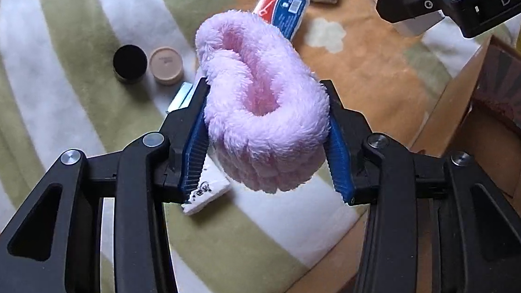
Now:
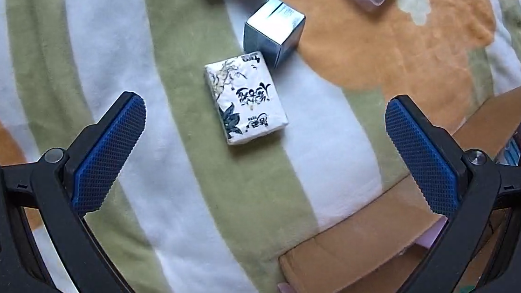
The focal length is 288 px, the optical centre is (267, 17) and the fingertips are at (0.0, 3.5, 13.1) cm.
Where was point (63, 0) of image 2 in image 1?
[27, 133]
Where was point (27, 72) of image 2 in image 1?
[17, 195]
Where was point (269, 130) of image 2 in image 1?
[215, 194]
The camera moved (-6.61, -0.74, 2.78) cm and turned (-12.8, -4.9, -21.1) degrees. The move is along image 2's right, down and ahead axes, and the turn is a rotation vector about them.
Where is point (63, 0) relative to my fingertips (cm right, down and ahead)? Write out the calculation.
Same point in image 1: (27, 133)
Lens distortion: too large to triangulate
Estimated depth ≈ 18.6 cm
Right of the camera ≈ -16.2 cm
Down from the camera ≈ -1.3 cm
From the fingertips = (right, down, depth) - fingertips = (-16.2, -1.3, 18.6) - (0.0, 3.5, 13.1) = (-16.2, -4.8, 5.5) cm
Would closing now pinch that exact spot? no
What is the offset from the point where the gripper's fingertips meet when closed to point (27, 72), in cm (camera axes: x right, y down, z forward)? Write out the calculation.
Same point in image 1: (17, 195)
Lens distortion: too large to triangulate
Estimated depth ≈ 15.9 cm
Right of the camera ≈ -18.4 cm
Down from the camera ≈ 4.2 cm
From the fingertips = (right, down, depth) - fingertips = (-18.4, 4.2, 15.9) - (0.0, 3.5, 13.1) = (-18.4, 0.7, 2.8) cm
Would closing now pinch that exact spot? no
